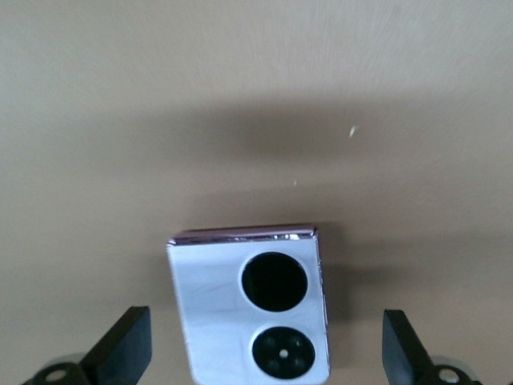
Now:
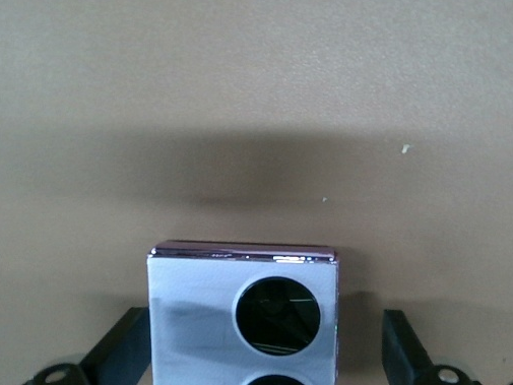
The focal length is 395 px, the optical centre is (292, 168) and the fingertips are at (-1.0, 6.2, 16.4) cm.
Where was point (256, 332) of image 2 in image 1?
[259, 295]
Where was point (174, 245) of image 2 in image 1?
[187, 234]
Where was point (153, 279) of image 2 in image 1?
[175, 262]
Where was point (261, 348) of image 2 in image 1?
[265, 307]
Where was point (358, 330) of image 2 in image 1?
[342, 286]
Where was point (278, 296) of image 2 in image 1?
[273, 265]
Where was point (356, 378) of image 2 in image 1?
[343, 323]
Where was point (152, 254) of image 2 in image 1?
[172, 243]
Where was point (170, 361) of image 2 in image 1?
[196, 323]
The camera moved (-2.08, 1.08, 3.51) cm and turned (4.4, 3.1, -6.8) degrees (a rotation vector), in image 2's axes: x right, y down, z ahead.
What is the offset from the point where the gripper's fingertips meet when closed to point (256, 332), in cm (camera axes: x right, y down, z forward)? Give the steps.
In image 1: (259, 295)
Lens distortion: small
Without the rotation = (259, 295) rotated by (-4.4, -3.1, 6.8) degrees = (219, 324)
Shift in x = 219 - 256 = -37 px
Pixels from centre = 219 - 292 = -73 px
Depth = (focal length · move right - pixels from centre · move ahead) / shift = (395 · (-2.08) - (-73) · 3.51) / (-37) = (-821.6 - (-256.23)) / (-37) = -565.37 / (-37) = 15.3 cm
Right of the camera = (x - centre x) · depth / focal length = (256 - 292) · 15.3 / 395 = -1.4 cm
Down from the camera = (y - centre y) · depth / focal length = (332 - 168) · 15.3 / 395 = 6.4 cm
From the fingertips = (right, down, depth) - fingertips = (-1.4, 6.4, 15.3) - (-1.0, 6.2, 16.4) = (-0.4, 0.2, -1.1) cm
Between the fingers? yes
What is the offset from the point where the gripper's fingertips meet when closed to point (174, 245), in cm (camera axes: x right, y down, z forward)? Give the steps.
In image 1: (187, 234)
Lens distortion: small
Without the rotation = (187, 234) rotated by (-4.4, -3.1, 6.8) degrees = (153, 252)
Shift in x = 153 - 174 = -21 px
Pixels from centre = 153 - 292 = -139 px
Depth = (focal length · move right - pixels from centre · move ahead) / shift = (395 · (-2.08) - (-139) · 3.51) / (-21) = (-821.6 - (-487.89)) / (-21) = -333.71 / (-21) = 15.9 cm
Right of the camera = (x - centre x) · depth / focal length = (174 - 292) · 15.9 / 395 = -4.7 cm
Down from the camera = (y - centre y) · depth / focal length = (245 - 168) · 15.9 / 395 = 3.1 cm
From the fingertips = (right, down, depth) - fingertips = (-4.7, 3.1, 15.9) - (-1.0, 6.2, 16.4) = (-3.7, -3.1, -0.5) cm
Between the fingers? no
